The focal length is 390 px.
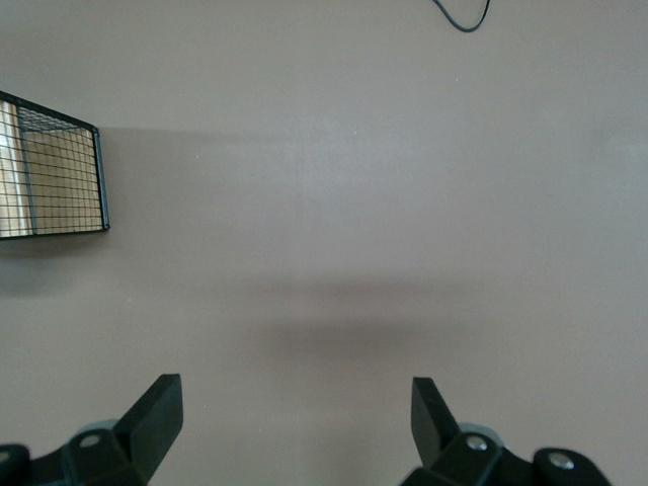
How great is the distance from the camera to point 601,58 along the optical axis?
554 mm

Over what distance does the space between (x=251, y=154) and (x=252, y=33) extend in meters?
0.173

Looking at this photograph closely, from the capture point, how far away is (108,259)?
1.970 ft

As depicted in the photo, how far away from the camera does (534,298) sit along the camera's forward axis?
0.589 meters

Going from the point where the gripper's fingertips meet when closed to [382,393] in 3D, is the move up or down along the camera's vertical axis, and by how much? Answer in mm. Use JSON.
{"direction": "down", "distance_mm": 172}

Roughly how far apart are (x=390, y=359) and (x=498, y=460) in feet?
1.710

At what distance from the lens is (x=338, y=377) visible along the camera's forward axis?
60.7 cm

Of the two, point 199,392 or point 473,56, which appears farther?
point 199,392

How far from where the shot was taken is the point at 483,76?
22.10 inches

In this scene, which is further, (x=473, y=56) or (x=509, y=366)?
(x=509, y=366)

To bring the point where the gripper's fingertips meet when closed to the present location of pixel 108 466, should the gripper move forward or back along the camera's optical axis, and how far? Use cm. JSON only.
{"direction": "back", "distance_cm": 6.7}

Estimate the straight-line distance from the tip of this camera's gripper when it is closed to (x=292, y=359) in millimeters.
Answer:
460

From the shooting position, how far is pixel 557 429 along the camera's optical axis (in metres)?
0.607

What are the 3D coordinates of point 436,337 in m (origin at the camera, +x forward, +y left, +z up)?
(0.598, -0.169, -0.142)

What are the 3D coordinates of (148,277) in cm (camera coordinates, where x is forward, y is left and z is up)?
(60.1, 27.5, -5.1)

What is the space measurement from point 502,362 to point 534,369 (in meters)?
0.050

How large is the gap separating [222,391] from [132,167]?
0.371 metres

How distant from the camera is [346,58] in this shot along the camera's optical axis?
564mm

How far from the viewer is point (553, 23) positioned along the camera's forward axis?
1.813 ft

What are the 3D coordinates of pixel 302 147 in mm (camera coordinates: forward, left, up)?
(577, 36, 143)

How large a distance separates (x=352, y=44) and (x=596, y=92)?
359 mm

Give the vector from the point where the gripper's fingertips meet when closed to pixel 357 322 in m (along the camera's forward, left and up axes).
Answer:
(0.435, -0.059, -0.059)

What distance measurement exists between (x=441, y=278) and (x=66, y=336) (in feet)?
1.944

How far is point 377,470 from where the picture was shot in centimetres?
61.9

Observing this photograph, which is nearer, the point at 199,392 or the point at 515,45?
the point at 515,45
